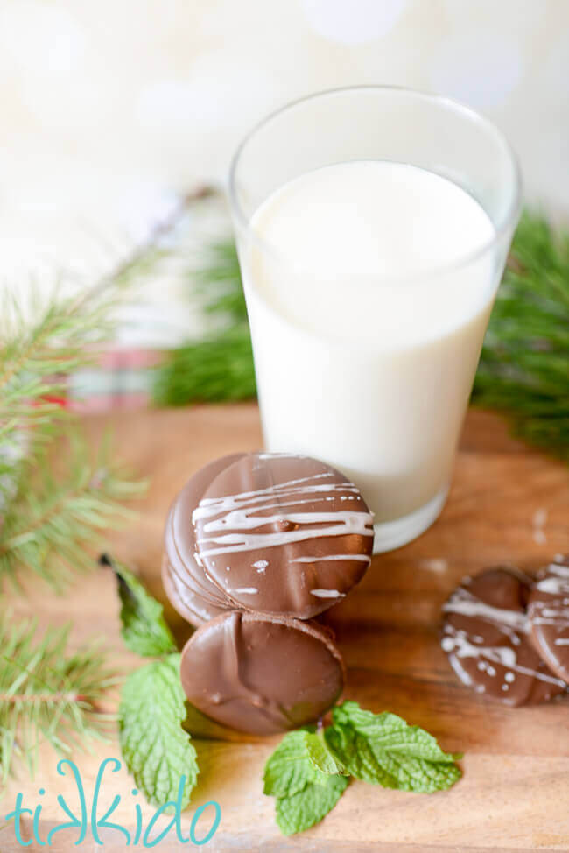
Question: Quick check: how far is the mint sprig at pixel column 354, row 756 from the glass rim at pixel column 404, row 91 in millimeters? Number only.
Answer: 187

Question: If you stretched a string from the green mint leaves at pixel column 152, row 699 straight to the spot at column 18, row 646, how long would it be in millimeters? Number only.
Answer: 49

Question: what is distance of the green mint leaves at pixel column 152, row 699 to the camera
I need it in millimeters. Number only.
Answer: 370

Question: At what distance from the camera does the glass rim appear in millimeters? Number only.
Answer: 360

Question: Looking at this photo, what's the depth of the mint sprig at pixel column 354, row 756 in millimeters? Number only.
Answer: 358

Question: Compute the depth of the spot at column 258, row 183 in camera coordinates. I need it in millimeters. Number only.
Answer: 365

